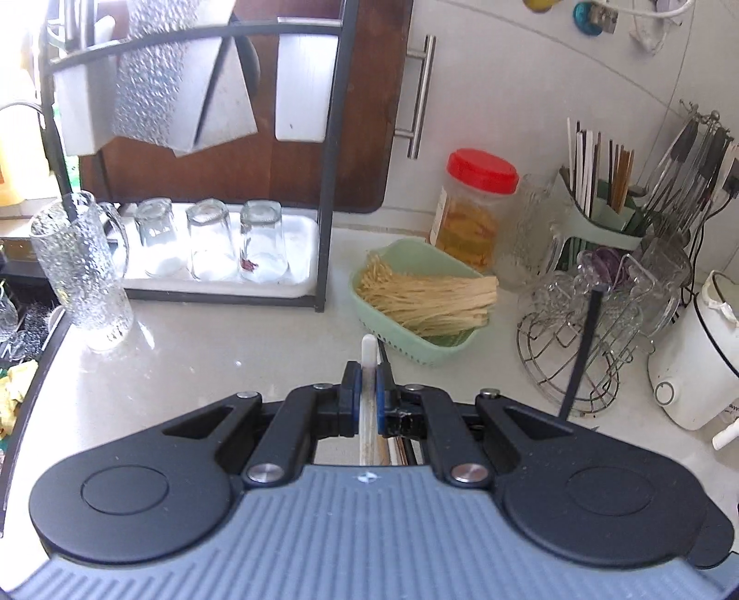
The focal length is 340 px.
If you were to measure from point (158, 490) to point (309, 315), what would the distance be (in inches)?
13.47

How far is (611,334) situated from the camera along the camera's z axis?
38.3 centimetres

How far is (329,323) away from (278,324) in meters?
0.057

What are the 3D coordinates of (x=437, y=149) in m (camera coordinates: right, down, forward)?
(0.093, -0.192, 0.438)

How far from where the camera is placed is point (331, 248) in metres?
0.486

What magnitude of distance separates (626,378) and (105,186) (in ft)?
2.426

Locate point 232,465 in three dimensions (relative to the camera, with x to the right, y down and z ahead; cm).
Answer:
(-3.2, 4.1, 6.9)

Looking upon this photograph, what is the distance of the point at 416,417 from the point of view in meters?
0.099

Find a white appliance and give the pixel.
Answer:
(693,356)

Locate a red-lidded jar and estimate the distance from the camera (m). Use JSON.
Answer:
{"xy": [476, 208], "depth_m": 0.394}

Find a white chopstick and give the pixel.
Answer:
(368, 369)

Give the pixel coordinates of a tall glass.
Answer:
[83, 273]

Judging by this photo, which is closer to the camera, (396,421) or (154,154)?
(396,421)

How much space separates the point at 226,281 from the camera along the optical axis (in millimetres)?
374

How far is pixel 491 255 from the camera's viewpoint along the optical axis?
44.4 cm

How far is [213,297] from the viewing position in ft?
1.211

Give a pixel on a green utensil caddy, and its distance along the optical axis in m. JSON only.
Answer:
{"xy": [605, 208], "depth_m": 0.420}

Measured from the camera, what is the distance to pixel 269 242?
382mm

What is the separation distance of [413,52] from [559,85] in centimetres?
21.7

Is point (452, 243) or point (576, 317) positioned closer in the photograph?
point (576, 317)

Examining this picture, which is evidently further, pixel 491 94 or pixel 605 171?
pixel 605 171

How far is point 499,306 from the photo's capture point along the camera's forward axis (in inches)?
17.67
